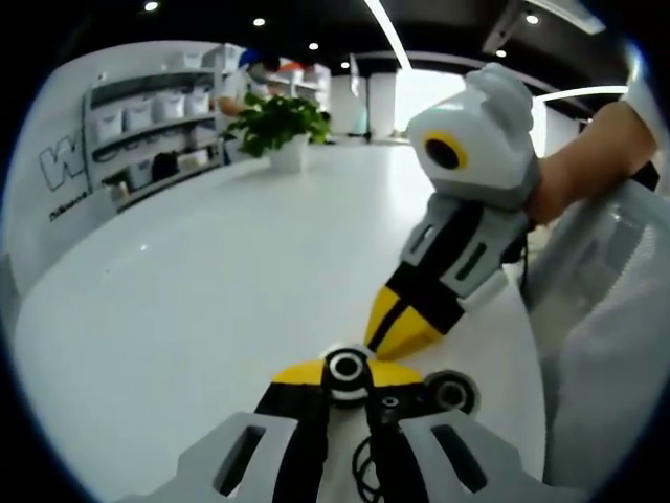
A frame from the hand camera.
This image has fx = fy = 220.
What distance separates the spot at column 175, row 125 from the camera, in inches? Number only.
55.4

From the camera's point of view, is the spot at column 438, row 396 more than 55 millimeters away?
Yes.

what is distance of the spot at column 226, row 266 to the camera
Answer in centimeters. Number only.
24.2

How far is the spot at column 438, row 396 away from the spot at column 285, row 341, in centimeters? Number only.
11.5

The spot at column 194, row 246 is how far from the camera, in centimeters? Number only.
28.6

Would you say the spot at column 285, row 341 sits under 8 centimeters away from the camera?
No.

